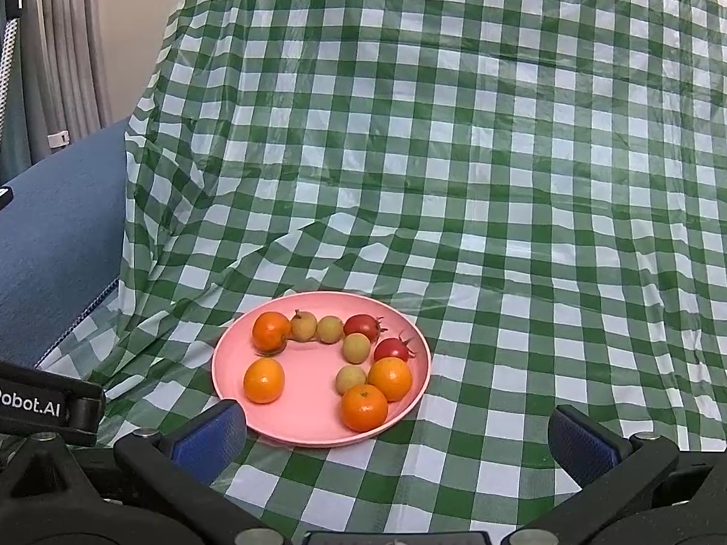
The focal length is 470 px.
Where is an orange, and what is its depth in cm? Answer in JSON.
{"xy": [390, 375], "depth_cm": 38.6}
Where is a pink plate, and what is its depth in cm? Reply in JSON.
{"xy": [303, 417], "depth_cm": 37.8}
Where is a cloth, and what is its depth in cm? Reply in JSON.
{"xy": [625, 195], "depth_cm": 61.3}
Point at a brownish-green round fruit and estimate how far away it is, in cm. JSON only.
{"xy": [352, 375], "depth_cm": 39.3}
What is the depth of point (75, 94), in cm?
80.4
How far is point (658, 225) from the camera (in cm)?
58.2
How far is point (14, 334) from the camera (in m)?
0.31
